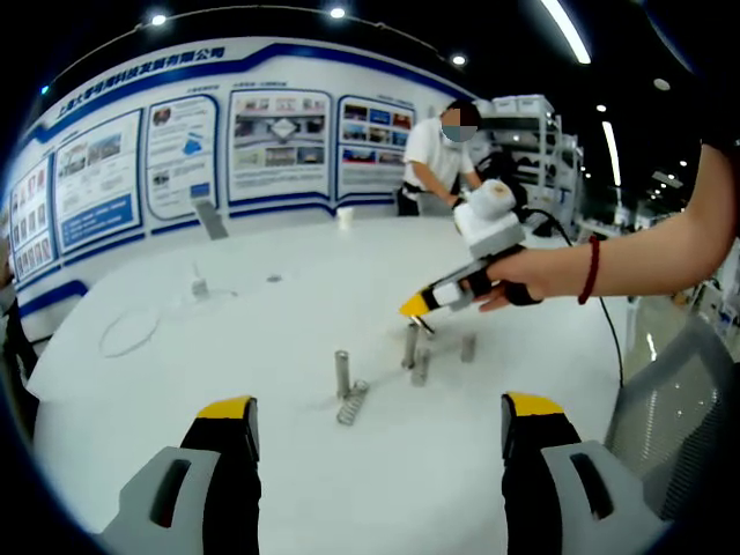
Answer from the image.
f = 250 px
sensor-to-spot at (474, 442) distance (m) = 0.18
sensor-to-spot at (179, 222) distance (m) = 1.54
sensor-to-spot at (415, 93) distance (m) = 2.24
sensor-to-spot at (457, 88) distance (m) = 2.48
sensor-to-spot at (194, 179) distance (m) = 1.49
sensor-to-spot at (355, 88) distance (m) = 1.89
Euclidean the spot at (474, 442)–the spot at (457, 88) (m) = 3.83
